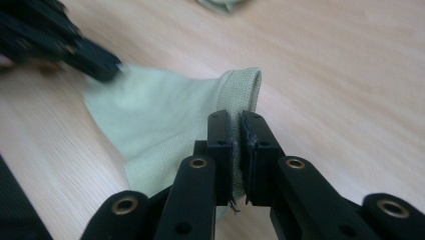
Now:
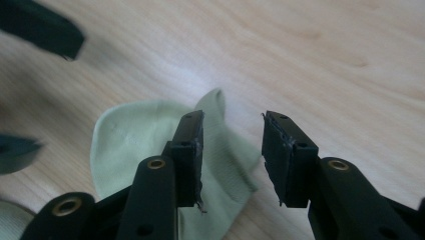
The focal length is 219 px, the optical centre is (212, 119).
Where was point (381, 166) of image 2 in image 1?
[374, 69]
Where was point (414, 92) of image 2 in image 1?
[401, 29]
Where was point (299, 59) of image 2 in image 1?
[315, 12]
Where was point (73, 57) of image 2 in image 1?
moved
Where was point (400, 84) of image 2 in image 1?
[391, 25]
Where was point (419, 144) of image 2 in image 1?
[403, 58]
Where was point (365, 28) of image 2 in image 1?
out of view
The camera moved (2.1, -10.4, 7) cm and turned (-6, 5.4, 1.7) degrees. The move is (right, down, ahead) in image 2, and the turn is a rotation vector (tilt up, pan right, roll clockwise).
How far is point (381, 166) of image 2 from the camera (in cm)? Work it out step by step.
In image 1: (374, 69)
Lens distortion: small
Corrected for the turn = (374, 69) rotated by (6, -5.4, -1.7) degrees = (346, 44)
Parallax in y = 44 - 166 = -122 px
Pixels from centre = 44 - 119 = -75 px
Depth = (focal length * move down - pixels from centre * move ahead) / parallax = (219 * (-10.4) - (-75) * 7) / (-122) = (-2277.6 - (-525)) / (-122) = -1752.6 / (-122) = 14.4 cm
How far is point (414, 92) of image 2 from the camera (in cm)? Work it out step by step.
In image 1: (401, 29)
Lens distortion: small
Corrected for the turn = (401, 29) rotated by (6, -5.4, -1.7) degrees = (373, 4)
Parallax in y = 4 - 92 = -88 px
Pixels from centre = 4 - 119 = -115 px
Depth = (focal length * move down - pixels from centre * move ahead) / parallax = (219 * (-10.4) - (-115) * 7) / (-88) = (-2277.6 - (-805)) / (-88) = -1472.6 / (-88) = 16.7 cm
